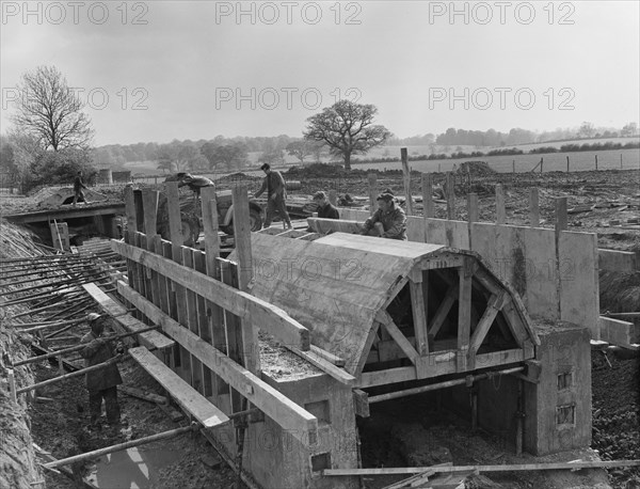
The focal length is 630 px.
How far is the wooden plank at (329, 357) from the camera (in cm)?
621.1
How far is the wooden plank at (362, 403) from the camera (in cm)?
593.0
